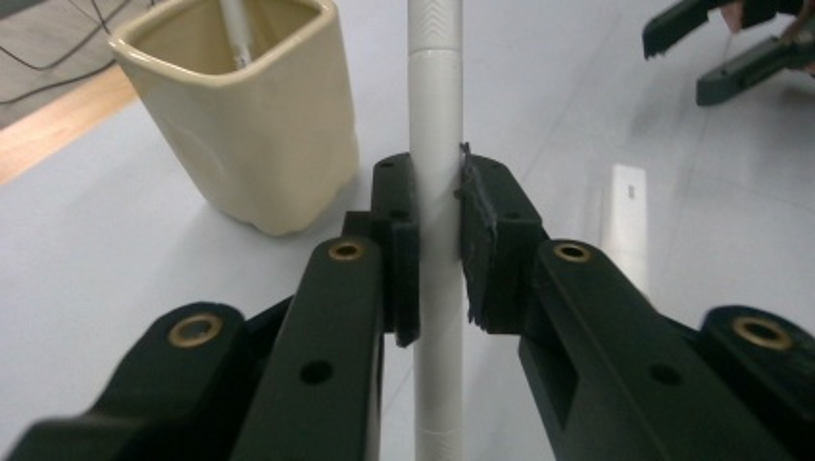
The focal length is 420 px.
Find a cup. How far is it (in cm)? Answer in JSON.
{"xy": [239, 116], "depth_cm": 16.8}
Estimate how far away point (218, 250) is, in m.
0.241
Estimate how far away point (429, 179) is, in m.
0.096
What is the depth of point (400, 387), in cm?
19.2
